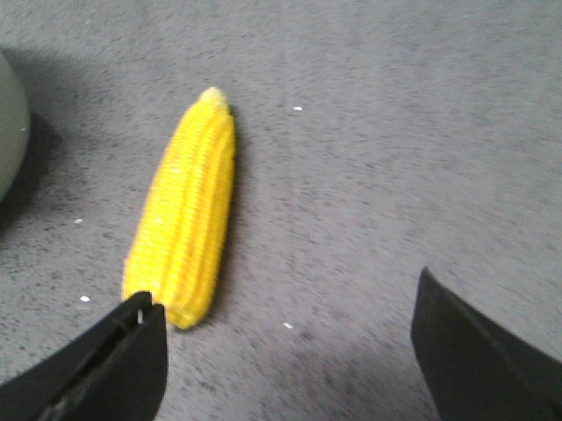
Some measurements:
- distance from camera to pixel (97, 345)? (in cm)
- about 8.5cm
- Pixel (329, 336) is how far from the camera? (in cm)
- about 25.4cm
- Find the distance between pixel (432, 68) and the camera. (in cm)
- about 38.4cm
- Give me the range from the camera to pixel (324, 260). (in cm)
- about 28.2cm
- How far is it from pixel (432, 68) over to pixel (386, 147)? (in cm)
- about 10.4cm
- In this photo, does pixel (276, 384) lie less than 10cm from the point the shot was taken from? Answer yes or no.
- no
